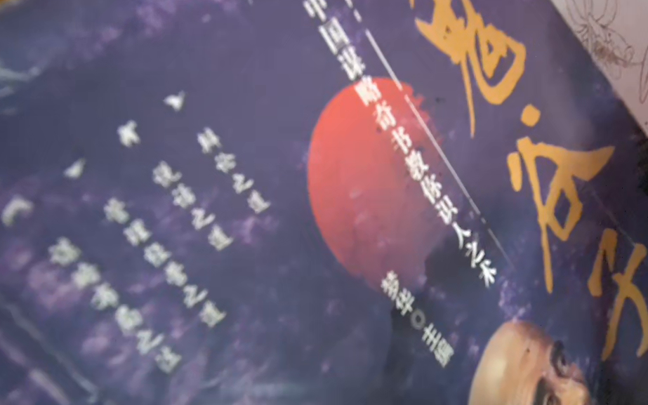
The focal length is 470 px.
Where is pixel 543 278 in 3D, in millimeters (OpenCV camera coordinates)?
(55, 18, 110)

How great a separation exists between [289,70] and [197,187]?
0.03 metres

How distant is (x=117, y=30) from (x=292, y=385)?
0.06 meters

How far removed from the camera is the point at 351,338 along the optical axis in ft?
0.27

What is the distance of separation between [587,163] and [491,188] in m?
0.04

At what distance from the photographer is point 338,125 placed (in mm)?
87

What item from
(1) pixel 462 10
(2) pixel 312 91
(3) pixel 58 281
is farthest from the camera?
(1) pixel 462 10

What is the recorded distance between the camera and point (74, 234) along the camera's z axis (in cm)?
6.5

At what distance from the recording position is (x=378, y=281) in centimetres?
8.7

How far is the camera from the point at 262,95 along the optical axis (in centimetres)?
8.0

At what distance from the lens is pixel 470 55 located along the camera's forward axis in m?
0.11

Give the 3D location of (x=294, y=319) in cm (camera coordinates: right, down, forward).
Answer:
(-0.4, 1.8, 7.8)

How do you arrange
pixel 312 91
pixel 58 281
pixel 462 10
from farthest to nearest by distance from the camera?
pixel 462 10 > pixel 312 91 > pixel 58 281

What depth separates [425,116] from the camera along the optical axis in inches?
3.86

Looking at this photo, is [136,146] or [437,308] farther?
[437,308]

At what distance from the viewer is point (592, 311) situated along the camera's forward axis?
11.8 centimetres

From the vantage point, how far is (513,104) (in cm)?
11.3

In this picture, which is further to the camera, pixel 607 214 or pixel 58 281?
pixel 607 214

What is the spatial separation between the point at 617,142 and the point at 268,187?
0.11m

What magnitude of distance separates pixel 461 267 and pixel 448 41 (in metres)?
0.05

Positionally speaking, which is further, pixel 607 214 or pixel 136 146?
pixel 607 214

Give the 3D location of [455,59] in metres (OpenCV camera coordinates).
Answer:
(0.030, -0.030, 0.105)

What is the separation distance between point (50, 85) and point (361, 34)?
5.2cm
